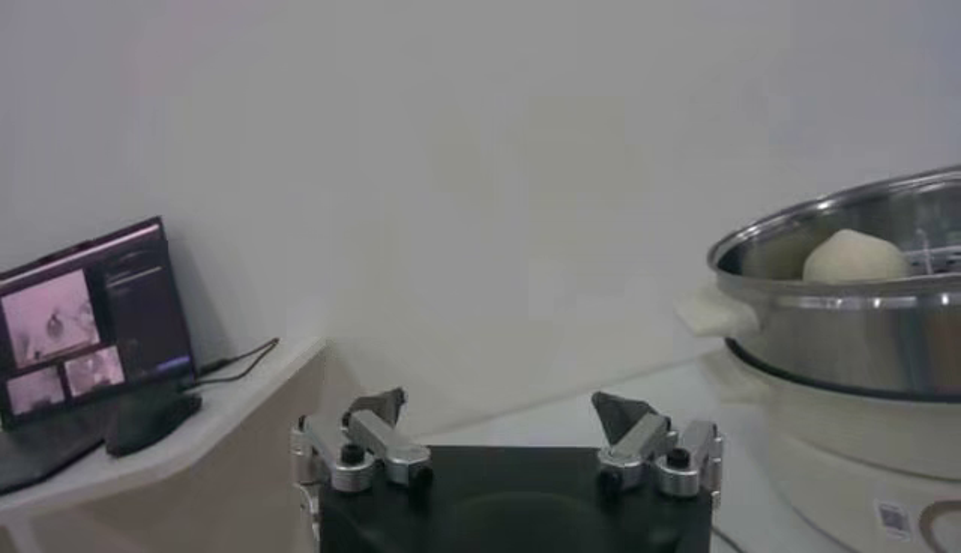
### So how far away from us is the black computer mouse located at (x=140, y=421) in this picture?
50.7 centimeters

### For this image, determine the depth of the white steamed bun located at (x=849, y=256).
42.4 centimeters

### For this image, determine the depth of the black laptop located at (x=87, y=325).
75.2 centimeters

